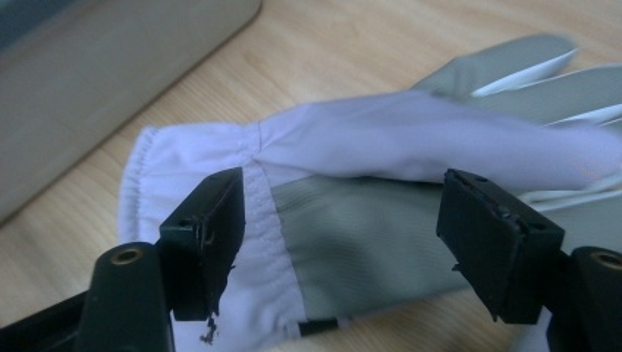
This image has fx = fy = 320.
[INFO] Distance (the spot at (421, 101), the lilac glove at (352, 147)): 3.5 cm
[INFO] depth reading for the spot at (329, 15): 21.7 cm
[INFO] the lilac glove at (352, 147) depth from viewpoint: 12.9 cm
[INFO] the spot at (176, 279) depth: 6.9 cm
